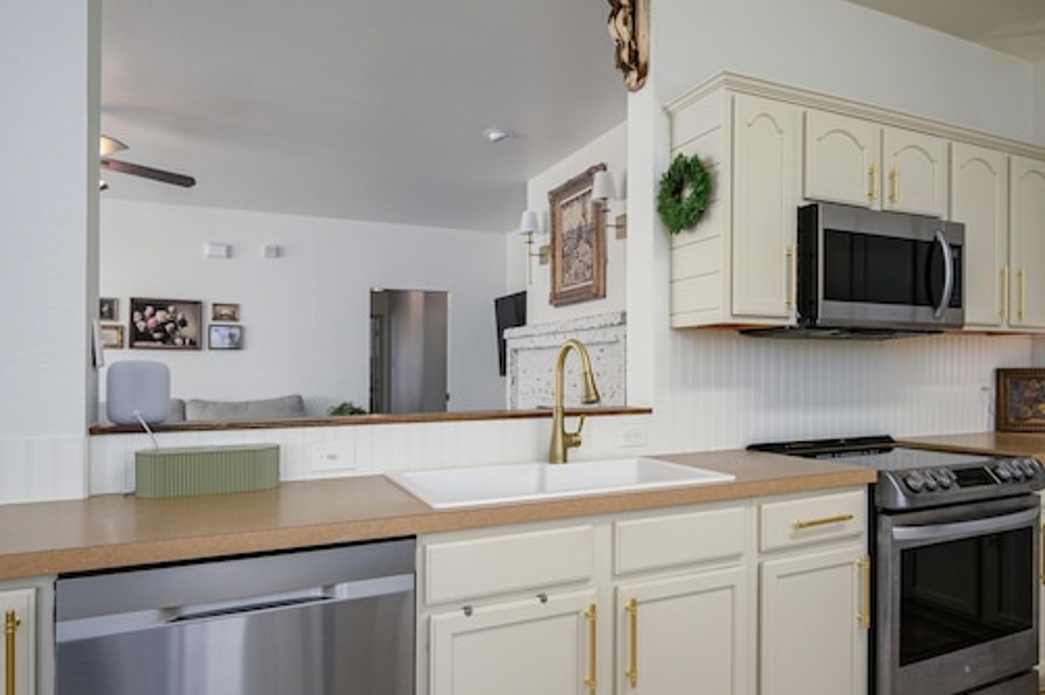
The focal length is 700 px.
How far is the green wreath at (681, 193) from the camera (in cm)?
227.3
